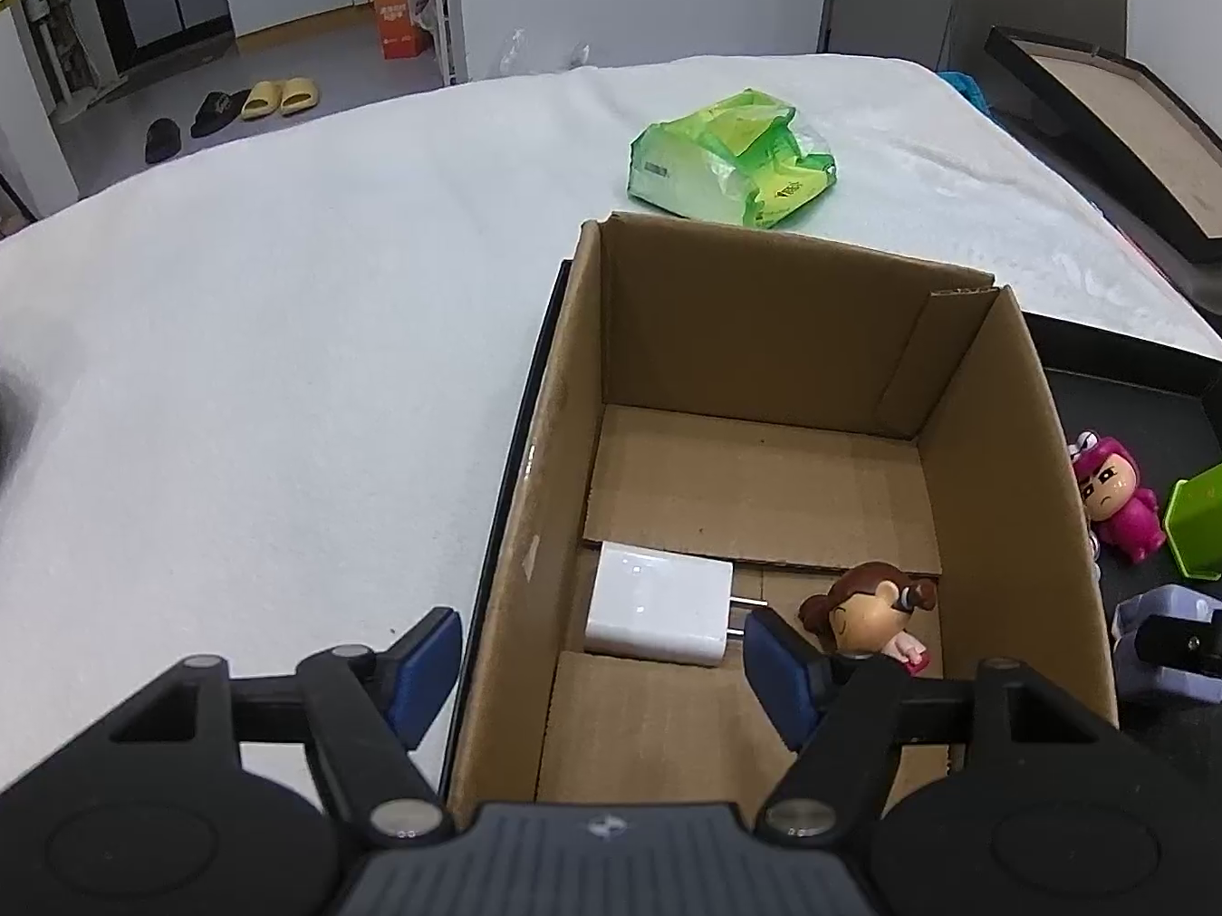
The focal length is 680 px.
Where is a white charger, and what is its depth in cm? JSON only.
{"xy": [660, 615], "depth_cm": 20.7}
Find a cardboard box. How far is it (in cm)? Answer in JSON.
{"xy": [1021, 491], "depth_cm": 17.8}
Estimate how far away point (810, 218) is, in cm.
39.8
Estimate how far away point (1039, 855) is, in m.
0.045
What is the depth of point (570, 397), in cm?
18.9
